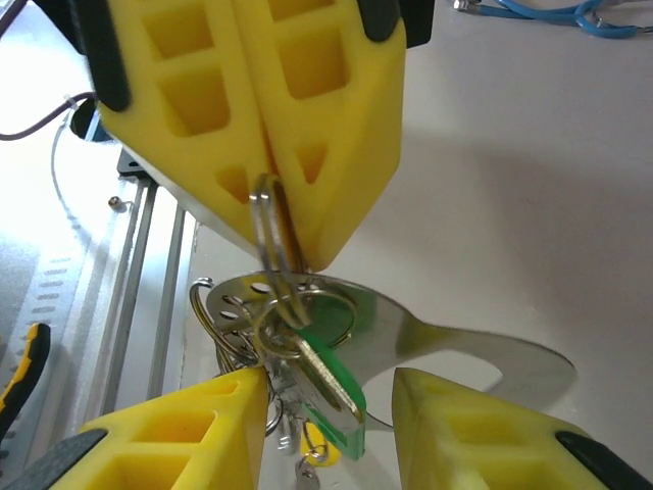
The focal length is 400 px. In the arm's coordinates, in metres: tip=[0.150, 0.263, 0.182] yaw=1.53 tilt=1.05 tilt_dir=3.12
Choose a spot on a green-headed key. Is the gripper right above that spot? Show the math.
Green-headed key: at (329, 377)
Going straight down, the gripper lands at: (330, 388)
Offset right in the picture: about 0.000 m
Offset up in the picture: about -0.001 m
Picture right, in the arm's axes = (cos(yaw), sin(yaw)) = (cos(1.53), sin(1.53)) = (0.041, 0.999)
Picture up, in the arm's axes = (-sin(yaw), cos(yaw)) = (-0.999, 0.041)
Move = offset right * picture right + offset up * picture up = 0.000 * (0.041, 0.999) + (-0.001) * (-0.999, 0.041) = (0.001, 0.000) m
Goal = tip + move = (0.150, 0.263) + (0.001, 0.000) = (0.151, 0.263) m
Length of the move = sqrt(0.001^2 + 0.000^2) = 0.001 m
Lined up (within 0.02 m)? 0.001 < 0.02, so yes
